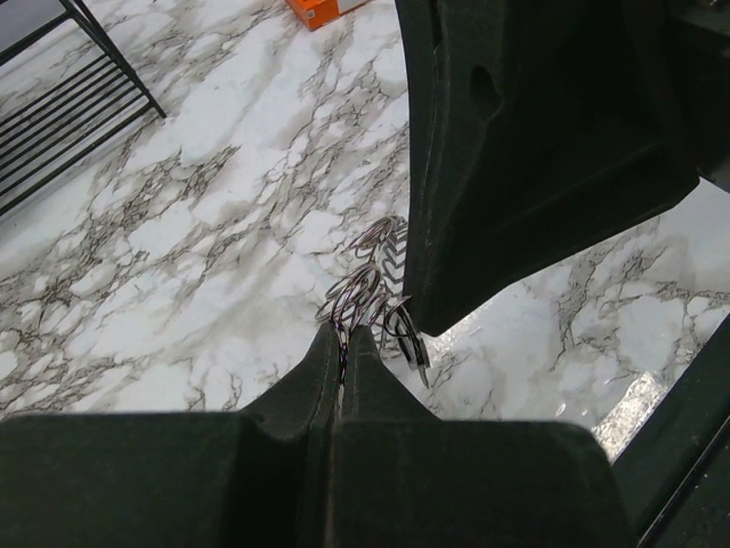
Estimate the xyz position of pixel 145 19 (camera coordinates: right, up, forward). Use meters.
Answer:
(-0.247, 0.287, 0.489)

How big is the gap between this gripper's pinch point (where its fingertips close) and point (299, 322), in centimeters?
18.4

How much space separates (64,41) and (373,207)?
1.383 feet

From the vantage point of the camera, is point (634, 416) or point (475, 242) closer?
point (475, 242)

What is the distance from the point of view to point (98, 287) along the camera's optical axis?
361mm

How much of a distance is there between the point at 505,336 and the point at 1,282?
41.2 cm

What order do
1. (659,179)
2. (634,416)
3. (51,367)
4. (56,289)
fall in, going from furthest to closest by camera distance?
(56,289) → (51,367) → (634,416) → (659,179)

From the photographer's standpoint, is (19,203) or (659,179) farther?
(19,203)

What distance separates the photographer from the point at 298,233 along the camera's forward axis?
1.173 feet

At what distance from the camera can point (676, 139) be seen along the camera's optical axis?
0.298 ft

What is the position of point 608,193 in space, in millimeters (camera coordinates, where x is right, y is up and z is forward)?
(60, 21, 111)

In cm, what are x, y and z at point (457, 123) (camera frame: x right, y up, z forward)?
(1.8, 3.1, 8.8)

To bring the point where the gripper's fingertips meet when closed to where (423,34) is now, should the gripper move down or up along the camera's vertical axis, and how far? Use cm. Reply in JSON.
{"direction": "up", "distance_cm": 6.8}

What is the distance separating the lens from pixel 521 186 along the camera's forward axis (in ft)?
0.339

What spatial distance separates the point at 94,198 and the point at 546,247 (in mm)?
411

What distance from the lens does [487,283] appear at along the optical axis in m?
0.126

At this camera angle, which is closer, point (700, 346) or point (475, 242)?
point (475, 242)

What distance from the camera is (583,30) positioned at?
0.074m

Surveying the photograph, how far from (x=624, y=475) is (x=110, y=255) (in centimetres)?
40.9

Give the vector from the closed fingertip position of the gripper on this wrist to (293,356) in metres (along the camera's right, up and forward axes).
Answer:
(-0.046, -0.036, 0.169)

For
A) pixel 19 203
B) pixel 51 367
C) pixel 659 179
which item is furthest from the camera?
pixel 19 203

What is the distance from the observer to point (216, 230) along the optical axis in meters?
0.369

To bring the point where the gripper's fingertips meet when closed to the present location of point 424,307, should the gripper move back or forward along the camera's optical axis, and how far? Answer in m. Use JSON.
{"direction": "back", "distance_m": 0.022}

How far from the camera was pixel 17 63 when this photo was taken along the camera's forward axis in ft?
1.601

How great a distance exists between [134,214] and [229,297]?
0.128 metres

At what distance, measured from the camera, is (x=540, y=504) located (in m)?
0.030

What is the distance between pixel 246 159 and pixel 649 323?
1.113 feet
